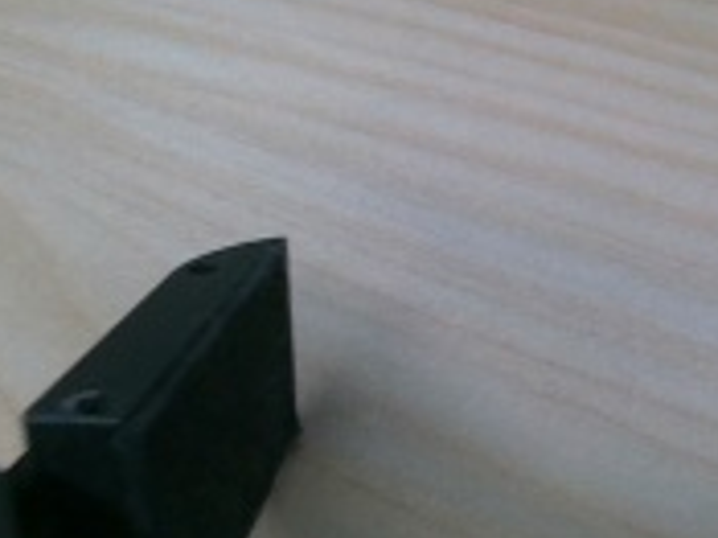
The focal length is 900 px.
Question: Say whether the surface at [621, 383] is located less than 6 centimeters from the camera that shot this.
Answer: No

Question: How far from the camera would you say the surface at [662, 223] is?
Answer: Somewhere near 11.2 centimeters.

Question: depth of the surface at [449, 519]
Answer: 9.9 centimeters.

